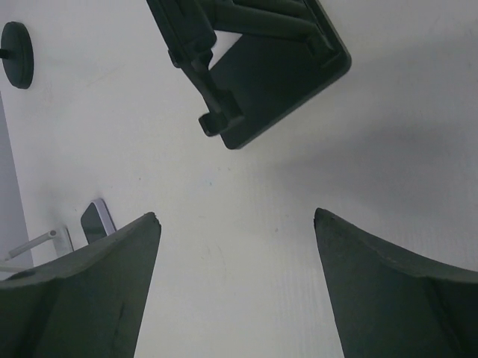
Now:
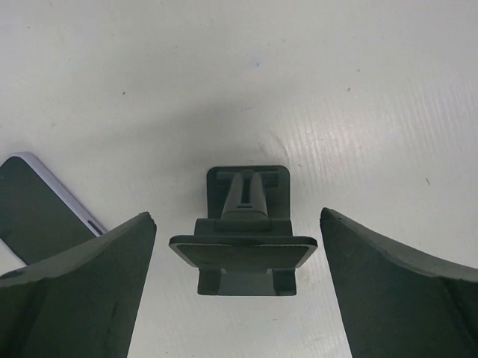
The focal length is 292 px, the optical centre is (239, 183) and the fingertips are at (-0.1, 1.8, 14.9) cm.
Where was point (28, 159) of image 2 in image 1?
[97, 205]
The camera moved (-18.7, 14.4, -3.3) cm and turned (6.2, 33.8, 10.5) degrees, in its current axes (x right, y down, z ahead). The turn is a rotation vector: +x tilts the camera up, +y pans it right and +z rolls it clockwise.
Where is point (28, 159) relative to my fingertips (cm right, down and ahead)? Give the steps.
Match in image 1: (97, 205)
Lens distortion: small
With the camera's turn undone = (97, 205) rotated by (-6.2, -33.8, -10.5) degrees = (-252, 340)
Shift in x = -252 - 28 = -280 px
Pixels from centre = -252 - 239 = -491 px
Depth = (focal length * move right - pixels from centre * move ahead) / shift = (292 * (-18.7) - (-491) * (-3.3)) / (-280) = (-5460.4 - 1620.3) / (-280) = -7080.7 / (-280) = 25.3 cm
Right of the camera ≈ -18.6 cm
Down from the camera ≈ -2.1 cm
From the fingertips = (right, down, depth) - fingertips = (-18.6, -2.1, 25.3) - (-0.1, 1.8, 14.9) = (-18.5, -3.9, 10.4) cm
Between the fingers? no
